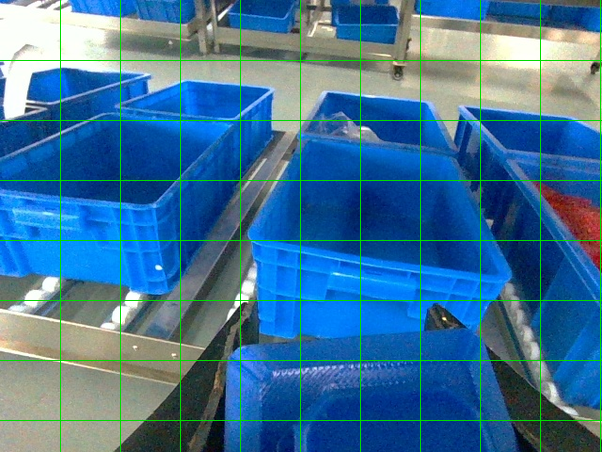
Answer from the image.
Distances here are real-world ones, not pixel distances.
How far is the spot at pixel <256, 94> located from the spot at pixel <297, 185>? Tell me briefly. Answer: The distance is about 62.6 cm.
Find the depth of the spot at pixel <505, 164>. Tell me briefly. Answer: 76.8 cm, roughly.
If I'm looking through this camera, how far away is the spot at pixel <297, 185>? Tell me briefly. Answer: Looks like 74.0 cm.
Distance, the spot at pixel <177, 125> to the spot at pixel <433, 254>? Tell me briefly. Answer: 62.8 cm or so.
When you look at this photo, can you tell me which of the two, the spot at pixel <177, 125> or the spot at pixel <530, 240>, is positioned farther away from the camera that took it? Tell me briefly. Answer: It's the spot at pixel <177, 125>.
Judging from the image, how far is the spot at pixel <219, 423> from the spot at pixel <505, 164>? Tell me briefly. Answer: 83.6 cm
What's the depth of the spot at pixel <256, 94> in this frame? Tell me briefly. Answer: Looks like 122.9 cm.
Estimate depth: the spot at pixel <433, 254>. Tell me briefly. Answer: I'd say 73.9 cm.
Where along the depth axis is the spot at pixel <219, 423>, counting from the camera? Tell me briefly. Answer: Approximately 6.2 cm.
